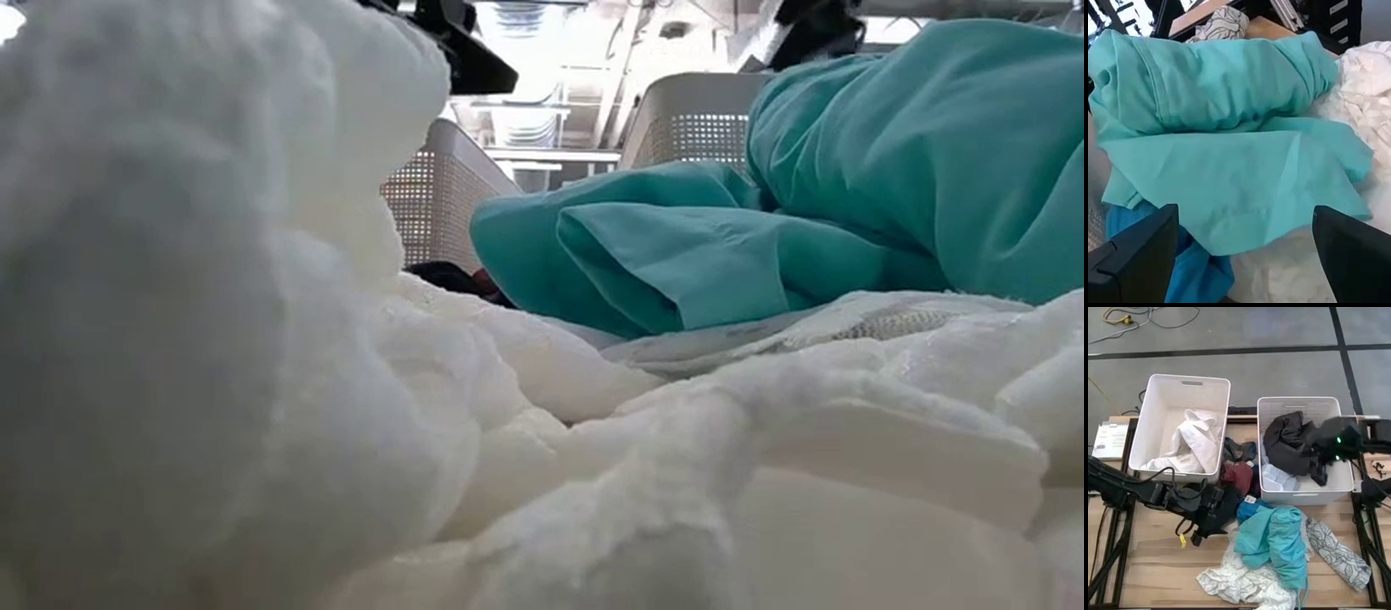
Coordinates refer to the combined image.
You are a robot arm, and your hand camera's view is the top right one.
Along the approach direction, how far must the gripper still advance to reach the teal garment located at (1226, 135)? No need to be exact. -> 0.11 m in the pointing direction.
